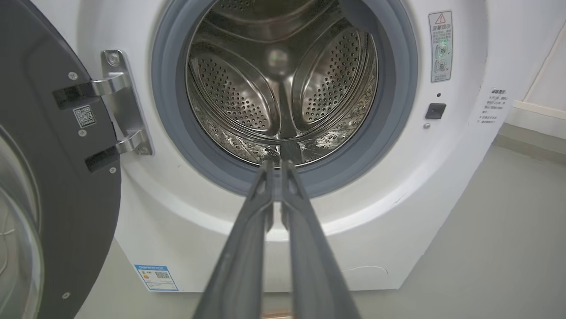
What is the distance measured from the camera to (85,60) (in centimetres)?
24.0

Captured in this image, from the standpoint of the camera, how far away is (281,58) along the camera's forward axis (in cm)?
60.3

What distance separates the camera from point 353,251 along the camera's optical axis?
17.04 inches

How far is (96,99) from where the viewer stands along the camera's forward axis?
0.231 m

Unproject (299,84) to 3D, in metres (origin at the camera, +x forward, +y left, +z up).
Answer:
(0.644, -0.052, 0.204)

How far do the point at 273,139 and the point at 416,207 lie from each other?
1.531 feet

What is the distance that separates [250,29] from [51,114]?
480 millimetres

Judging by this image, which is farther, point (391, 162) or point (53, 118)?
point (391, 162)

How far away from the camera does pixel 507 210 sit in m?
0.774

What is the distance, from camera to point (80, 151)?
0.226 m

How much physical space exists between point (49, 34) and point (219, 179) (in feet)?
0.811

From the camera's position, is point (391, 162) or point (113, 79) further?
point (391, 162)

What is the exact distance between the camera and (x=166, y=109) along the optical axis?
288mm

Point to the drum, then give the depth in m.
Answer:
[283,80], 0.634 m

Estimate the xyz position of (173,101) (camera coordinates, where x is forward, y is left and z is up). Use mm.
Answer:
(283, 140, 69)

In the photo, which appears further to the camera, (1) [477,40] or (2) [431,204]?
(2) [431,204]

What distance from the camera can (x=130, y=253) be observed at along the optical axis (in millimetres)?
424

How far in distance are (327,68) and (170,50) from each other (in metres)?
0.476
